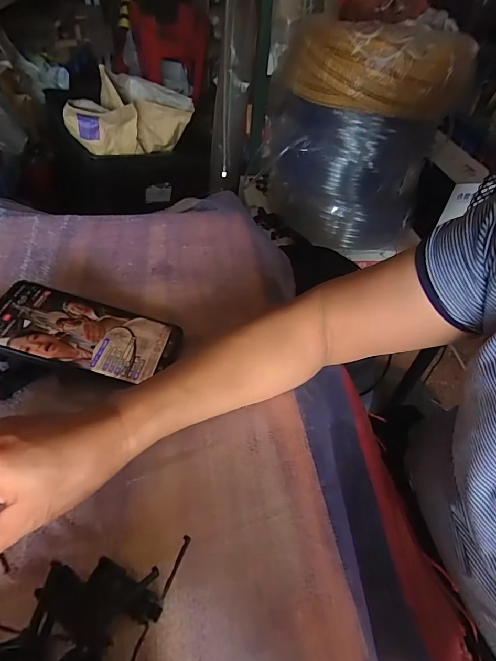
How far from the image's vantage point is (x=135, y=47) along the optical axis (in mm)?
2009

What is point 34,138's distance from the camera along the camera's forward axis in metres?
1.214

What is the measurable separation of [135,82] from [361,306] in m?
1.110

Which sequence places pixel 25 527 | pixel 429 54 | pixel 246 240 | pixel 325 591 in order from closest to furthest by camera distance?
pixel 25 527, pixel 325 591, pixel 246 240, pixel 429 54

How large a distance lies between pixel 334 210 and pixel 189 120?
54.3 centimetres

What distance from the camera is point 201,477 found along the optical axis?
11.81 inches

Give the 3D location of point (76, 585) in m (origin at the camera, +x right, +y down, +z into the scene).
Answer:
(-0.104, 0.154, 0.247)

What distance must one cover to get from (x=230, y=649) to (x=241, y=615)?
0.67 inches

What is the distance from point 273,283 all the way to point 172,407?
0.260 meters

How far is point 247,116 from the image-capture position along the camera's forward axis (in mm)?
1200

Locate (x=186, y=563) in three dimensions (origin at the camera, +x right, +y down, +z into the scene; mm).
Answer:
(-40, 153, 266)

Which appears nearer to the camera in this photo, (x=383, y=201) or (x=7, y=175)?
(x=383, y=201)

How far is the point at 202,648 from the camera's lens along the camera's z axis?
240mm

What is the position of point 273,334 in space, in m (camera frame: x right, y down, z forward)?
(0.022, 0.003, 0.320)

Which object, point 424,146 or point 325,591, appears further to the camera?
point 424,146

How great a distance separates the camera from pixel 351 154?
0.778 metres

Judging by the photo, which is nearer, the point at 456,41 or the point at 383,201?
the point at 456,41

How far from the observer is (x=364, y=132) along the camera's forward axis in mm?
748

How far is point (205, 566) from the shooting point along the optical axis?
0.266 meters

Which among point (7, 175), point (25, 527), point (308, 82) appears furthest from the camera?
point (7, 175)

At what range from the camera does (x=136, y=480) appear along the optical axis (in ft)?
0.969

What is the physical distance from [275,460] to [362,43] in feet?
2.326

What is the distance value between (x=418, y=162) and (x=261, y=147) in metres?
0.453
